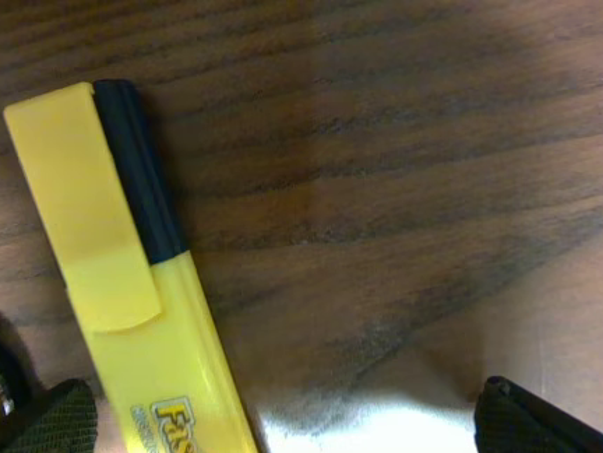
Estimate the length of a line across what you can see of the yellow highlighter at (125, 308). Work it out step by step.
Physical span ≈ 2.4 cm
Edges: (80, 324), (199, 284)
Apparent span = √((199 − 80)² + (324 − 284)²) = 126 px
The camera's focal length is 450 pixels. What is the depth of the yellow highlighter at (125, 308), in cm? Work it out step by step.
Depth = focal length × physical span ÷ apparent span = 450 × 2.4 ÷ 126 = 8.6 cm
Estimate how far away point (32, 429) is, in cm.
7.4
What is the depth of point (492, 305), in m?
0.10
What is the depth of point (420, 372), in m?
0.10
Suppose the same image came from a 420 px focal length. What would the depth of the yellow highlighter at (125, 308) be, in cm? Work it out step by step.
Depth = focal length × physical span ÷ apparent span = 420 × 2.4 ÷ 126 = 8.0 cm
